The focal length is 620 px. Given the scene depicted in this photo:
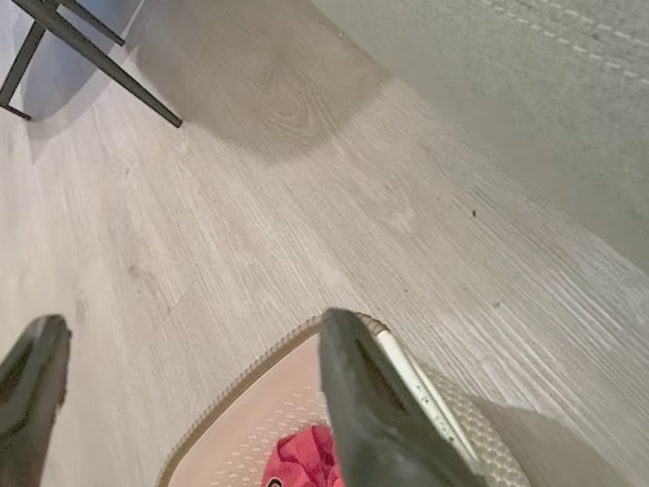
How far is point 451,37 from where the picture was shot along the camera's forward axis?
29.3 centimetres

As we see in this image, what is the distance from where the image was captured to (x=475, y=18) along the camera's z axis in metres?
0.271

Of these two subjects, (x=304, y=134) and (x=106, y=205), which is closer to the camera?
(x=304, y=134)

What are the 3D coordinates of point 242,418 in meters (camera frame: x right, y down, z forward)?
(-0.069, 0.147, 0.522)

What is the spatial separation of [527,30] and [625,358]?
12.62 inches

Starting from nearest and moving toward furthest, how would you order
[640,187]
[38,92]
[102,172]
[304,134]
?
[640,187] → [304,134] → [102,172] → [38,92]

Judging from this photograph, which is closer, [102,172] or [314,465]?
[314,465]

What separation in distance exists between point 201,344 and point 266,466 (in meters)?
0.283

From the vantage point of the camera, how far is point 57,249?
124.5cm

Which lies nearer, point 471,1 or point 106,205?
point 471,1

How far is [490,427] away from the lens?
519 mm

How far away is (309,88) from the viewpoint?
32.89 inches

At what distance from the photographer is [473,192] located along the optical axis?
616 mm

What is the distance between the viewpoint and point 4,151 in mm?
1770

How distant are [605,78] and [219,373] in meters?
0.623

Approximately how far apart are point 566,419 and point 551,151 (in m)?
0.287

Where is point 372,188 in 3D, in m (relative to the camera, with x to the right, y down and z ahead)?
(0.049, -0.061, 0.702)

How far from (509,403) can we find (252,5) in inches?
29.89

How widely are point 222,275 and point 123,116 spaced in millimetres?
585

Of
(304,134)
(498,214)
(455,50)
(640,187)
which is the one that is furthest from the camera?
(304,134)

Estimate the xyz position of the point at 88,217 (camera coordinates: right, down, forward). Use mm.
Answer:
(-472, -52, 1187)

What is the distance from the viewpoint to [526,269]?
55.9 centimetres

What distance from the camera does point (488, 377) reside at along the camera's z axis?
1.799 feet
